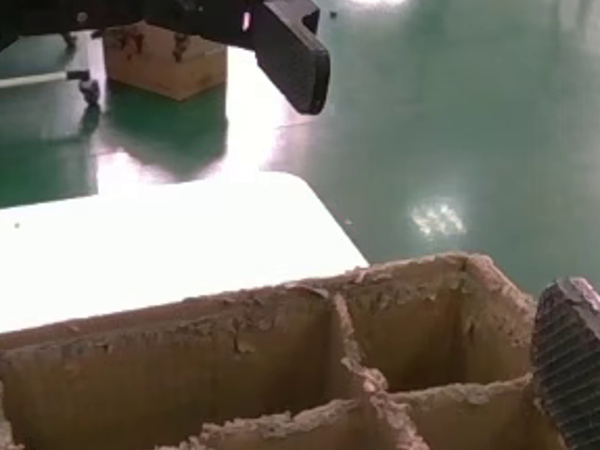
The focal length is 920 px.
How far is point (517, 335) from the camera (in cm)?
48.7
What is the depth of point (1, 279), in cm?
102.6
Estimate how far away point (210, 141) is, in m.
3.020
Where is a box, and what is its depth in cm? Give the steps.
Location: (162, 61)
Endpoints: (105, 48), (225, 78)
Apparent size = √((225 - 105)² + (78 - 48)²) = 124 px
Actual size ≈ 46.3 cm
Distance from the camera = focal length × actual size / apparent size = 920 × 46.3 / 124 = 343.5 cm
